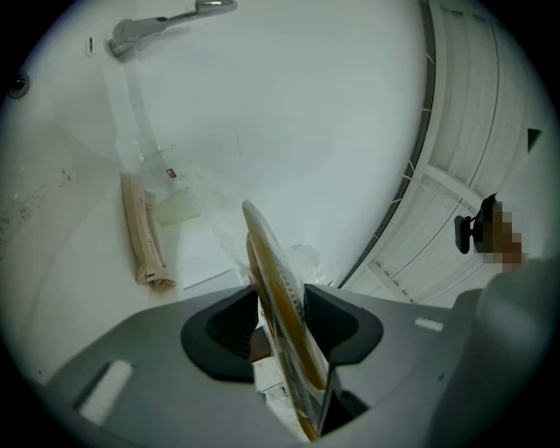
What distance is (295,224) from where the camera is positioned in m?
0.699

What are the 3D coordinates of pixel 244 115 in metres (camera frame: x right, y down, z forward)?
(-0.102, -0.301, 0.298)

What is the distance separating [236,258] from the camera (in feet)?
2.126

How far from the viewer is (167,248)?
0.231 metres

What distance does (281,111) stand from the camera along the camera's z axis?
332mm

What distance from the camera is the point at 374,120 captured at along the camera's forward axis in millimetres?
496

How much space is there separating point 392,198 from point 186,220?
6.277ft

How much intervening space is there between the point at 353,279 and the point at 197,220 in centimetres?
337.6

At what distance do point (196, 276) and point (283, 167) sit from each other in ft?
2.188

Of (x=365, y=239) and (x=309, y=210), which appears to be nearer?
(x=309, y=210)

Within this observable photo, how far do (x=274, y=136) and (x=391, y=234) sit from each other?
85.83 inches

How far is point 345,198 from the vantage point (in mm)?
783

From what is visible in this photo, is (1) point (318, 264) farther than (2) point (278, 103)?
Yes

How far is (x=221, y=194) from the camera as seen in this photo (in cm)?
41.5

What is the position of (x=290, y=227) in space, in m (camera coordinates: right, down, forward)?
(0.050, 0.019, 0.695)

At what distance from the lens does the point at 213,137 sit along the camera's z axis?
0.986ft

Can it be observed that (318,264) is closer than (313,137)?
No

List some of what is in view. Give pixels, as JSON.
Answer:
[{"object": "rolled beige cloth", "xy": [143, 235]}]
